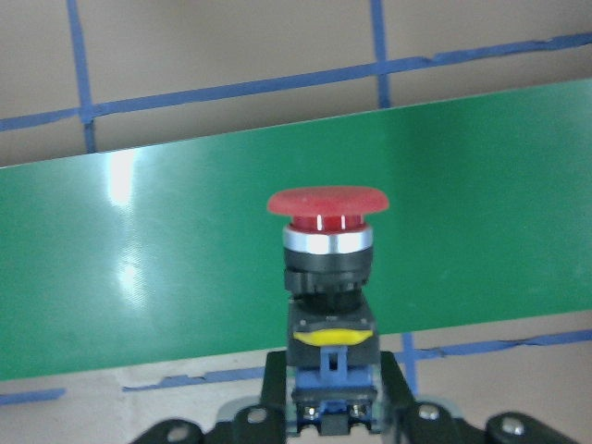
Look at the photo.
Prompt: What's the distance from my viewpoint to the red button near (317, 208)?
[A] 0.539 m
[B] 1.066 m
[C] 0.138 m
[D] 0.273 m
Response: C

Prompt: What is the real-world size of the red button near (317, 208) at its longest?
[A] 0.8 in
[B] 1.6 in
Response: B

